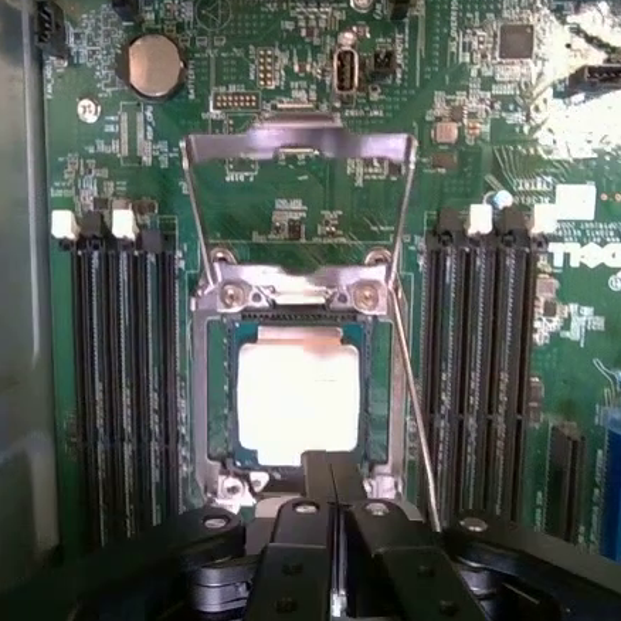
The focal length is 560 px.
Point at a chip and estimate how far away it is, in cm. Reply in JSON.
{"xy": [515, 36], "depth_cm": 18.4}
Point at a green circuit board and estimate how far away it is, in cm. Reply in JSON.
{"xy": [487, 50], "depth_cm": 18.5}
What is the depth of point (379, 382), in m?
0.196
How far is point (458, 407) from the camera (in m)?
0.195
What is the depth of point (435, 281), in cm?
19.1
